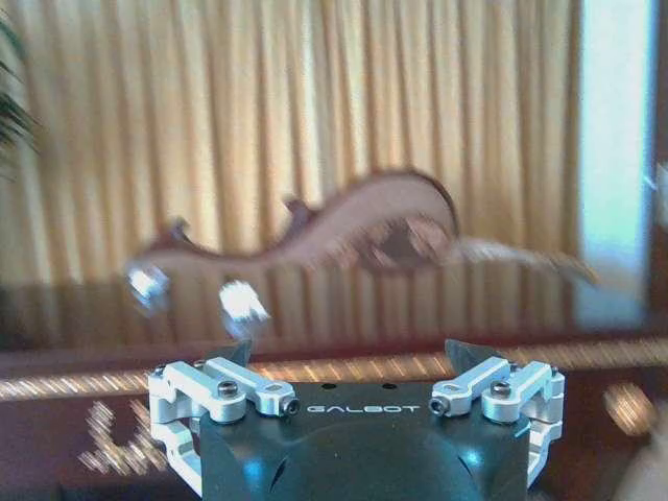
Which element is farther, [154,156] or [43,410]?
[154,156]

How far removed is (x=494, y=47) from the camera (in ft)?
8.130

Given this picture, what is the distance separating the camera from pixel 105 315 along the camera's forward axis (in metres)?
0.553

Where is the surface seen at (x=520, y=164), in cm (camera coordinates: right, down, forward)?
(118.2, -54.4, 250.9)

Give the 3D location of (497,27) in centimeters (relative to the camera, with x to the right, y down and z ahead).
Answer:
(102.7, -137.0, 246.5)

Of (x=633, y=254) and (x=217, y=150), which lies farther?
(x=217, y=150)

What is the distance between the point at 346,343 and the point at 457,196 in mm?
2330

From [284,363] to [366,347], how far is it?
0.086m

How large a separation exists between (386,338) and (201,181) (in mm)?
2311

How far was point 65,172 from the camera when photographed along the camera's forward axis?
2.482m

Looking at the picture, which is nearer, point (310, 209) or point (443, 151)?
point (310, 209)

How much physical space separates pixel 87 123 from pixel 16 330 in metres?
2.380

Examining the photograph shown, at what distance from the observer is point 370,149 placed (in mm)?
2529

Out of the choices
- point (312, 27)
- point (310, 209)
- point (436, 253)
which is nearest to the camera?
point (436, 253)

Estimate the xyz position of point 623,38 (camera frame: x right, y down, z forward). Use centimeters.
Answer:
(131.1, -95.4, 180.1)

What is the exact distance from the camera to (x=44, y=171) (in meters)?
2.478

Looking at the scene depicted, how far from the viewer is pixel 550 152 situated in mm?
2562

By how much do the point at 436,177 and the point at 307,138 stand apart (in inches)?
32.87

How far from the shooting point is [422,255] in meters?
1.723

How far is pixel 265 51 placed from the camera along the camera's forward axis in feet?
7.983

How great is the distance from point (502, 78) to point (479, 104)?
208mm

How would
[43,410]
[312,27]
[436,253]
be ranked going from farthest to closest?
[312,27], [436,253], [43,410]

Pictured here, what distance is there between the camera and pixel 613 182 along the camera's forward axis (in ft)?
6.261
